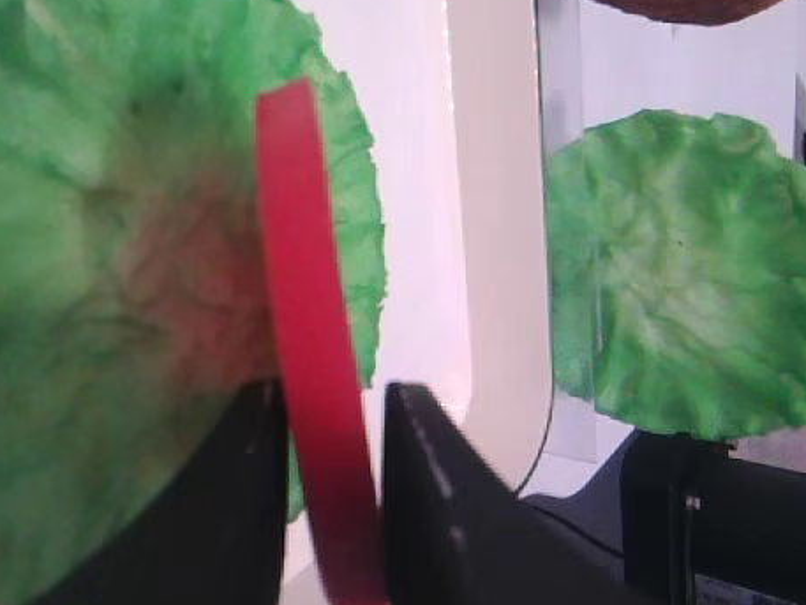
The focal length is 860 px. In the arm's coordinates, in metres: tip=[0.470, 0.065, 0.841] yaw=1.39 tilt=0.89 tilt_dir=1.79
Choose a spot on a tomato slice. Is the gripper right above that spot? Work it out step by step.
Tomato slice: at (313, 364)
Spot straight below the gripper: (140, 367)
Gap right in the image ≈ -0.014 m (as if seen from straight overhead; perspective puts the point's pixel right of the landing spot)
Gap up in the image ≈ 0.012 m
Image right, in the arm's axes = (cos(yaw), sin(yaw)) = (cos(1.39), sin(1.39)) = (0.180, 0.984)
Image up, in the arm's axes = (-sin(yaw), cos(yaw)) = (-0.984, 0.180)
Move = gap right · image right + gap up · image up = -0.014 · (0.180, 0.984) + 0.012 · (-0.984, 0.180) = (-0.014, -0.012) m
Goal = tip + move = (0.470, 0.065) + (-0.014, -0.012) = (0.456, 0.053) m
Length of the move = √((-0.014)² + (-0.012)²) = 0.018 m
Lined up (within 0.02 m)? 0.018 < 0.02, so yes
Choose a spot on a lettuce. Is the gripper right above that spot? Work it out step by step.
Lettuce: at (30, 276)
Spot straight below the gripper: (140, 367)
Gap right in the image ≈ -0.020 m
Gap up in the image ≈ 0.019 m
Image right, in the arm's axes = (cos(yaw), sin(yaw)) = (cos(1.39), sin(1.39)) = (0.180, 0.984)
Image up, in the arm's axes = (-sin(yaw), cos(yaw)) = (-0.984, 0.180)
Move = gap right · image right + gap up · image up = -0.020 · (0.180, 0.984) + 0.019 · (-0.984, 0.180) = (-0.022, -0.016) m
Goal = tip + move = (0.470, 0.065) + (-0.022, -0.016) = (0.448, 0.049) m
Length of the move = √((-0.022)² + (-0.016)²) = 0.027 m
Lined up (within 0.02 m)? 0.027 ≥ 0.02, so no
